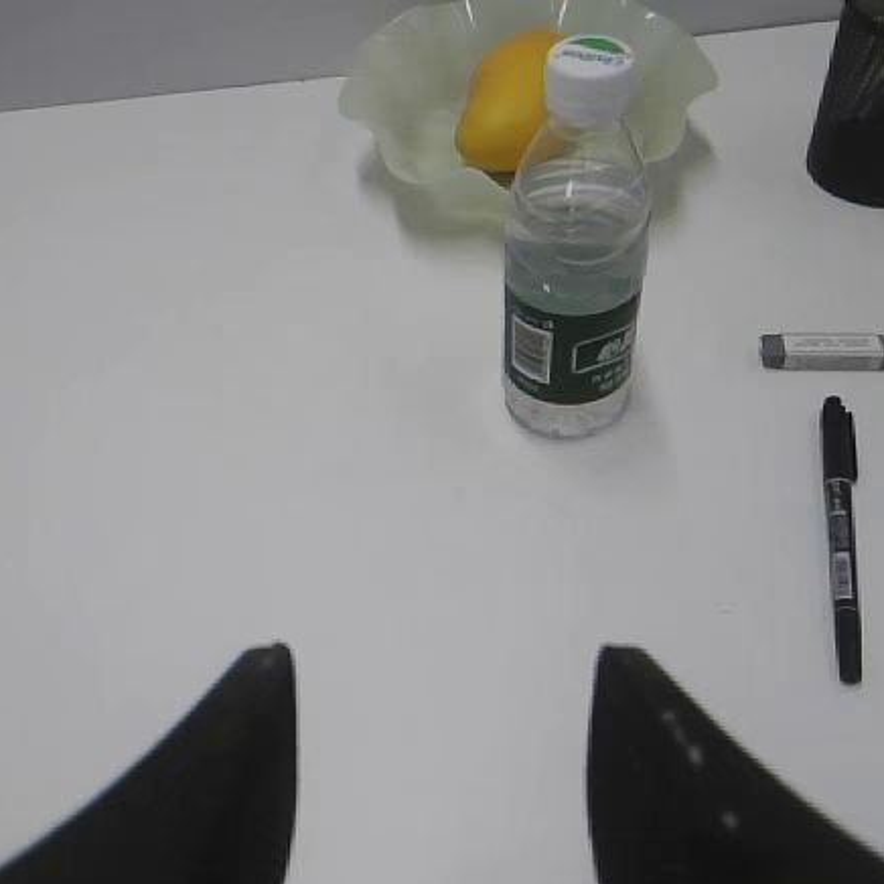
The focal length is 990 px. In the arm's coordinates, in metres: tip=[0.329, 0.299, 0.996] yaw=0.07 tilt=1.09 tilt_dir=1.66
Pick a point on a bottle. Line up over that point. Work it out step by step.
Bottle: pixel (576, 207)
Where the gripper would land: below the picture
Offset right in the picture ~ 0.049 m
Offset up in the picture ~ 0.259 m
Picture right, in the arm's axes = (cos(yaw), sin(yaw)) = (cos(0.07), sin(0.07)) = (0.998, 0.070)
Picture up, in the arm's axes = (-sin(yaw), cos(yaw)) = (-0.070, 0.998)
Move = offset right * picture right + offset up * picture up = 0.049 * (0.998, 0.070) + 0.259 * (-0.070, 0.998) = (0.031, 0.262) m
New position = tip + move = (0.329, 0.299) + (0.031, 0.262) = (0.360, 0.561) m
Length of the move = sqrt(0.031**2 + 0.262**2) = 0.264 m
Lined up before moving (within 0.02 m)? 0.264 >= 0.02, so no
